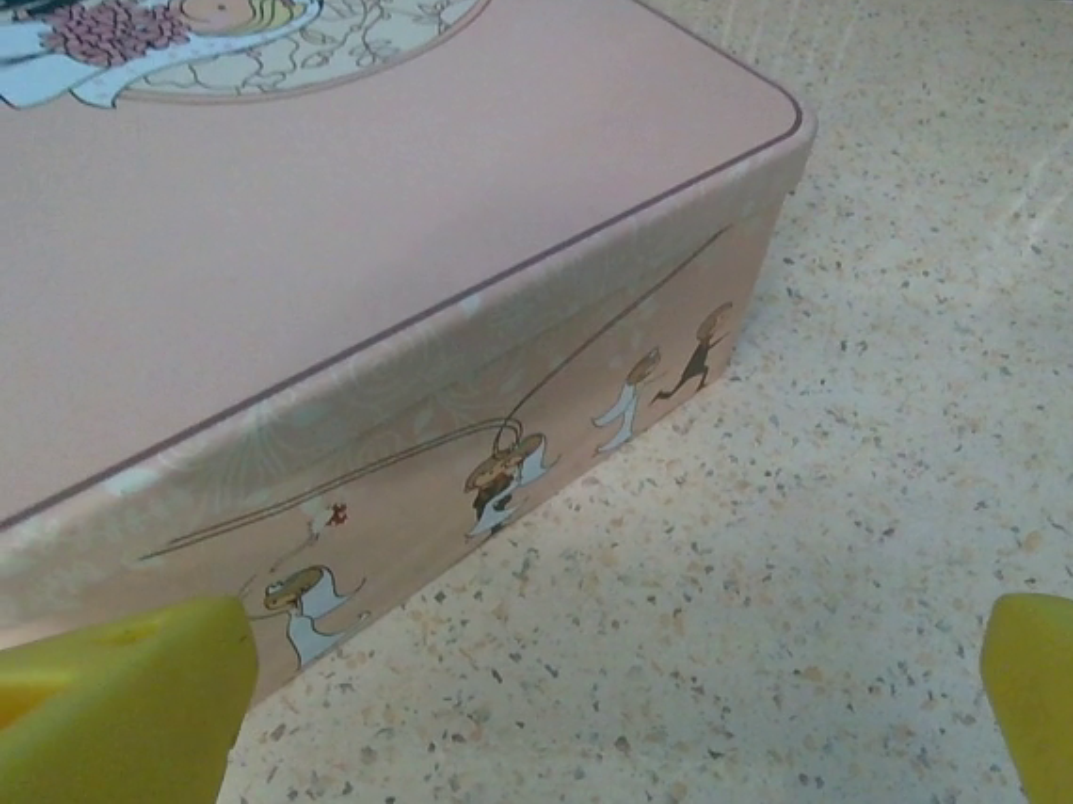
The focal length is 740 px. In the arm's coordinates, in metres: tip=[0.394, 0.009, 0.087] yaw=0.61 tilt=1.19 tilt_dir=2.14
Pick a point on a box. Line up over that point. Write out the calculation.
Box: at (386, 215)
Going straight down, the gripper lands at: (576, 775)
Error right in the image: about -0.040 m
Error up in the image: about 0.066 m
Image right, in the arm's axes = (cos(yaw), sin(yaw)) = (cos(0.61), sin(0.61)) = (0.820, 0.573)
Image up, in the arm's axes = (-sin(yaw), cos(yaw)) = (-0.573, 0.820)
Move = error right * image right + error up * image up = -0.040 * (0.820, 0.573) + 0.066 * (-0.573, 0.820) = (-0.071, 0.031) m
New position = tip + move = (0.394, 0.009) + (-0.071, 0.031) = (0.323, 0.040) m
Length of the move = sqrt((-0.071)^2 + 0.031^2) = 0.077 m
Lined up before moving (within 0.02 m)? 0.077 >= 0.02, so no
